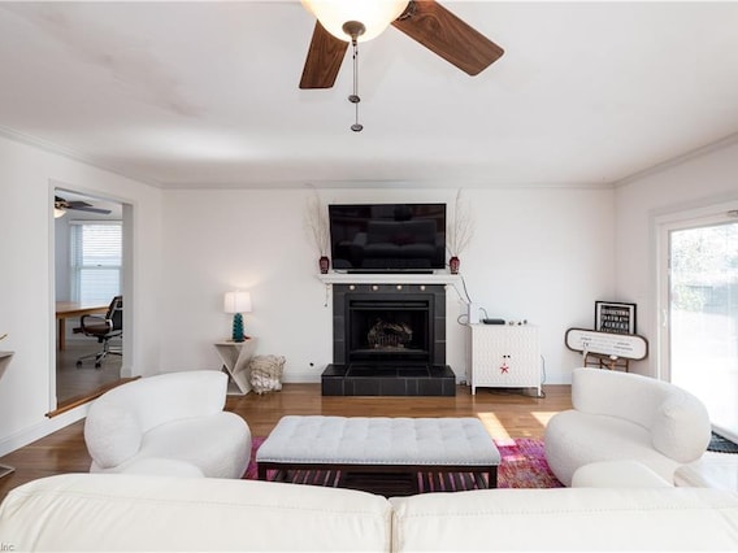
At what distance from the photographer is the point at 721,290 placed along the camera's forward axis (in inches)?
115

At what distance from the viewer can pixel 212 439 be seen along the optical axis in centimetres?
210

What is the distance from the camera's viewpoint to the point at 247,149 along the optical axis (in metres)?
3.15

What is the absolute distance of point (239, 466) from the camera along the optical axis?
2.16 meters

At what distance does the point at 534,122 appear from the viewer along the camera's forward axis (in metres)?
2.48

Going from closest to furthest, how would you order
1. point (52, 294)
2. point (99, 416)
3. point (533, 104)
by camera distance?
point (99, 416), point (533, 104), point (52, 294)

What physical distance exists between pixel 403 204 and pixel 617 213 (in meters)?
2.56

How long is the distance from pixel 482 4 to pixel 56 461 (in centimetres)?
382

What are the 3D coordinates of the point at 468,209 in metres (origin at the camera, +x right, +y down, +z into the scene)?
(1.21, -0.81, 4.30)

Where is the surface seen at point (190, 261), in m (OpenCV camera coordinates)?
(-2.18, -0.18, 4.51)

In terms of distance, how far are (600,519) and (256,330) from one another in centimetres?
410

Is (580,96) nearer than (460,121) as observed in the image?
Yes

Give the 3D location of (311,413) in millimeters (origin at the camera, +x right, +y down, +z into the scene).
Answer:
(-544, 1305, 3448)

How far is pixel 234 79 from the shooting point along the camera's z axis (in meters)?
1.99

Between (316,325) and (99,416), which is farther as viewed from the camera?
(316,325)

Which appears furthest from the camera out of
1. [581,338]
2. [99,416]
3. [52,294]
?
[581,338]

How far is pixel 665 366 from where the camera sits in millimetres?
3462

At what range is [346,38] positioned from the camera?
43.1 inches

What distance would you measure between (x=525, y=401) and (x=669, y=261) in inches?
78.8

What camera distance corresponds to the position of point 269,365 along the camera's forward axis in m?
4.13

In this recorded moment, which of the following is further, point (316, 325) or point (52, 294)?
point (316, 325)

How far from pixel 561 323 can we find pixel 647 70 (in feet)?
10.1

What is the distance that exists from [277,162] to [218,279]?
5.81 feet
